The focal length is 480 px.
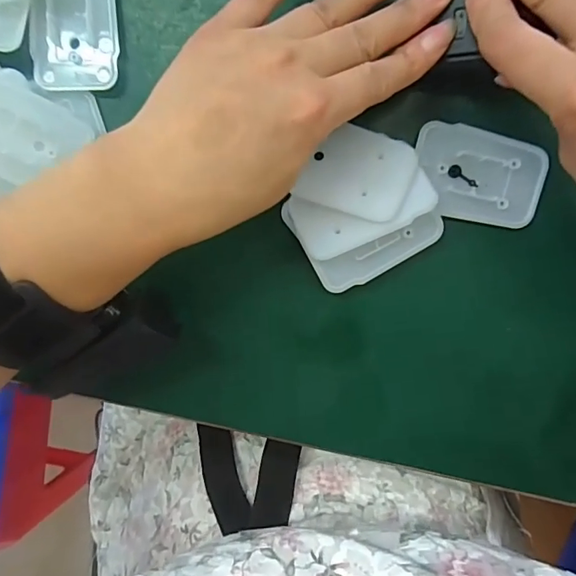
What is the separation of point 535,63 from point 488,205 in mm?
88

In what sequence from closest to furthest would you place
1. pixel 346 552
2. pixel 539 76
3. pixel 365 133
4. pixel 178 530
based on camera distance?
pixel 539 76, pixel 346 552, pixel 365 133, pixel 178 530

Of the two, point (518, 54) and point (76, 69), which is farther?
point (76, 69)

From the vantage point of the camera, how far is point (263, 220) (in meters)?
0.254

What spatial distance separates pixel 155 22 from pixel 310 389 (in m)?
0.214

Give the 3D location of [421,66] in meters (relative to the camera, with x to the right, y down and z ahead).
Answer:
(0.060, -0.099, 0.216)

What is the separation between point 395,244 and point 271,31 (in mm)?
118

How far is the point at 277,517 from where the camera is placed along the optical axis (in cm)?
29.3

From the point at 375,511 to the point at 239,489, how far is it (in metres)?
0.086

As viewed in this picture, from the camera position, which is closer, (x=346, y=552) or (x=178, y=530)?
(x=346, y=552)

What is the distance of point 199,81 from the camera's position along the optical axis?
190 millimetres

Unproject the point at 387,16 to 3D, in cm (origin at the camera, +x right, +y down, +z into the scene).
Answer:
(4.3, -11.7, 20.7)

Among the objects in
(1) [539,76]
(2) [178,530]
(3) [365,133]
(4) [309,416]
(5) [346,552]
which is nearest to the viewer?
(1) [539,76]

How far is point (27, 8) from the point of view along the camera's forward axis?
236 mm

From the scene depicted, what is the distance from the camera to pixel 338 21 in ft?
0.686

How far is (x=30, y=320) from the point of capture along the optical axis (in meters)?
0.177

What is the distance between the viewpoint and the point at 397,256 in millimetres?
253

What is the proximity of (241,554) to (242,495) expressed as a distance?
9.1 cm

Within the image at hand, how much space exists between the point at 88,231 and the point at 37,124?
98 mm

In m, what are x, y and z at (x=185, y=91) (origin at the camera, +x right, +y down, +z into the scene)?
(-0.040, -0.077, 0.189)

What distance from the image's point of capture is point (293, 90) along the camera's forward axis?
0.180 metres

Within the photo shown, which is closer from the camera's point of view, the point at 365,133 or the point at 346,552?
the point at 346,552

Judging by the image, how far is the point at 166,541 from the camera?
0.317 meters
